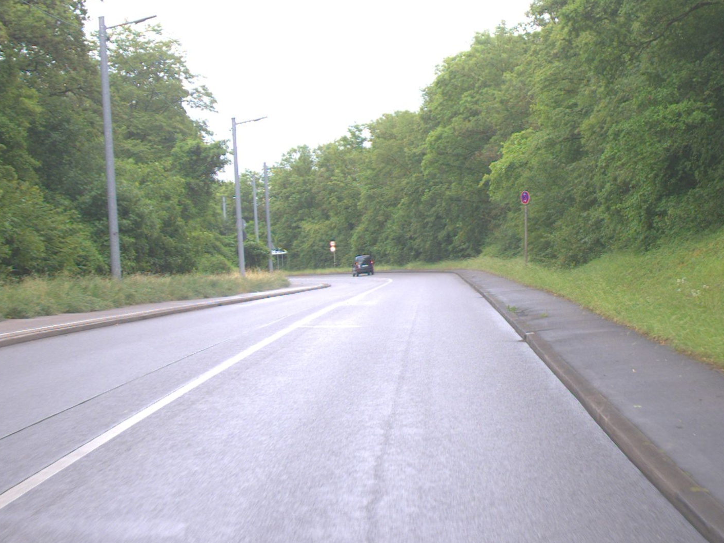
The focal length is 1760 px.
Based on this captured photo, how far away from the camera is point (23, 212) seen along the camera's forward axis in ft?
172

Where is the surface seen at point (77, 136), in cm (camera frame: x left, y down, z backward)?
(1135, -534, -6982)

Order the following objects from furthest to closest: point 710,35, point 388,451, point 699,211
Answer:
point 710,35 > point 699,211 > point 388,451

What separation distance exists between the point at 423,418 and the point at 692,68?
32.8m

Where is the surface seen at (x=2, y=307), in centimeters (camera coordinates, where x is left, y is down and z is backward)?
(718, 72, -3501)

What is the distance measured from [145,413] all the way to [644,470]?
17.3 ft

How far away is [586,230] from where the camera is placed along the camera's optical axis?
213ft

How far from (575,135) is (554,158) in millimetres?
6196

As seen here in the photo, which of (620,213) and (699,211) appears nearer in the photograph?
(699,211)

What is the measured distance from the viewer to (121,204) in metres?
68.8

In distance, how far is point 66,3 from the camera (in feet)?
238

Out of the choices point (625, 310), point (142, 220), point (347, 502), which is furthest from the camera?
point (142, 220)

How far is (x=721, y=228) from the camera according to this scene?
4526cm

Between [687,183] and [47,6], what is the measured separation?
2958 centimetres

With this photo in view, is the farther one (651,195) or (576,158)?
(576,158)

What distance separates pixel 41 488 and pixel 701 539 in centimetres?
418

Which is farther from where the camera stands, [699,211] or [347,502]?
[699,211]

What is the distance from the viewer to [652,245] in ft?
172

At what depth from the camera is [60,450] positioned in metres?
12.6

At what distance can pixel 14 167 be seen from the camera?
5901 centimetres

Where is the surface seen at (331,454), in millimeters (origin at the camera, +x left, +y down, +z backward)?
(213, 1258, -12185)

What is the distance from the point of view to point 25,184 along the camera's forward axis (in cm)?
5633

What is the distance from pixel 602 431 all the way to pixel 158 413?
3.88m
